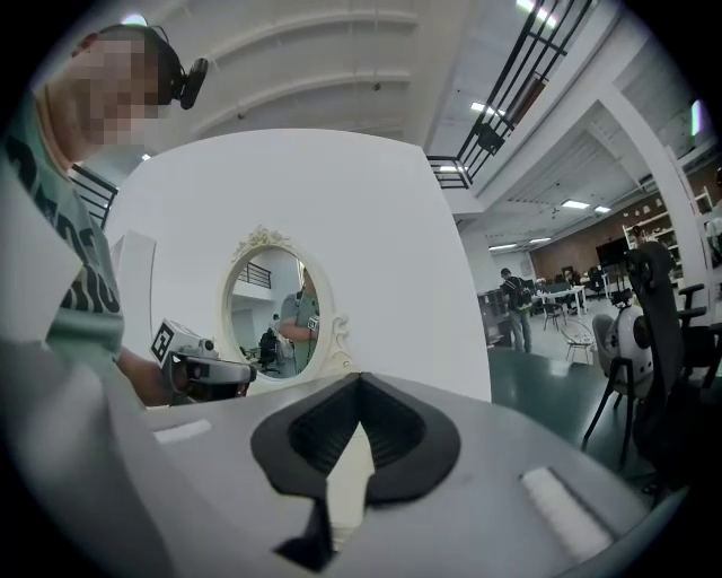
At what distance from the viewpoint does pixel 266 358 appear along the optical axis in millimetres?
641

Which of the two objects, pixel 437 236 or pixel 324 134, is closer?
pixel 437 236

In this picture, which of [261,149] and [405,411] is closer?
[405,411]

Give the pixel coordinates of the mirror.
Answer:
(276, 312)

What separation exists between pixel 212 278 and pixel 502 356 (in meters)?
4.01

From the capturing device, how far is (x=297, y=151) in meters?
0.76

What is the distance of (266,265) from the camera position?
700 millimetres

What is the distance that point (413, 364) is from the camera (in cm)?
62.4

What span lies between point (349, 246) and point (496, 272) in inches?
188.31

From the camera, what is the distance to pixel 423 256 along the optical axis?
2.274ft

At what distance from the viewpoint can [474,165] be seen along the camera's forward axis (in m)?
2.36

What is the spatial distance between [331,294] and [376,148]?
0.83m

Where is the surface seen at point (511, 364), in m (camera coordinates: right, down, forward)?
(2.560, 1.283, 2.205)

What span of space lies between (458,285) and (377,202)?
0.51 m

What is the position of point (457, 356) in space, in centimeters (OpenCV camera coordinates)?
(40.5, 28.4, 63.5)

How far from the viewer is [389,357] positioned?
625mm

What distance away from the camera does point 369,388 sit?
0.09m
